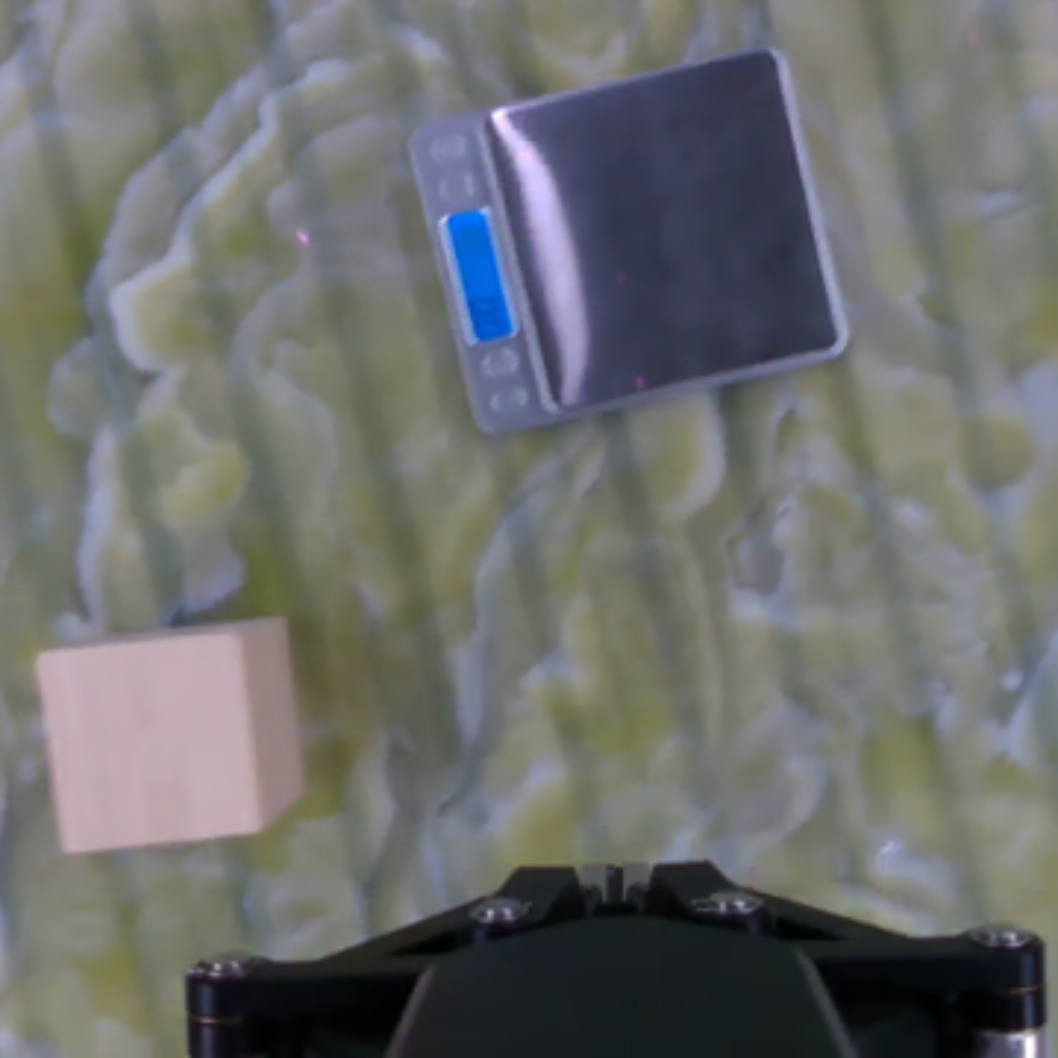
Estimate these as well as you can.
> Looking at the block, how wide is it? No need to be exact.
Approx. 3 inches.
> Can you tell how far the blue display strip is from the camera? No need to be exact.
Approx. 17 inches.
